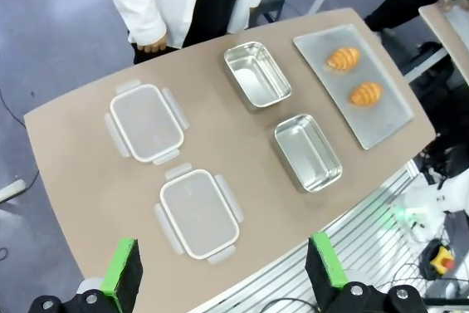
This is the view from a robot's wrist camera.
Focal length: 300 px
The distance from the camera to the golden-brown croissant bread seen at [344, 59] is 0.86 m.
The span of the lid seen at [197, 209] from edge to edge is 0.13 m.
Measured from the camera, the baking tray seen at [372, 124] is 0.86 m away.
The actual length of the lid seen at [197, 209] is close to 0.19 m.
